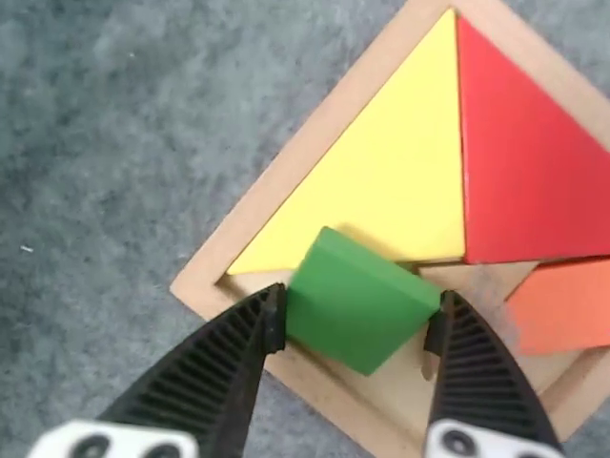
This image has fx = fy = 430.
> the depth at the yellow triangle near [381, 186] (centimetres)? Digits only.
11.8
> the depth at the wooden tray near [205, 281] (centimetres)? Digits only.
11.8
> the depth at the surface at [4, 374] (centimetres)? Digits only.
12.9
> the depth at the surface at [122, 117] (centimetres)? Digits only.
12.0
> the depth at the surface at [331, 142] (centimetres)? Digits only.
11.5
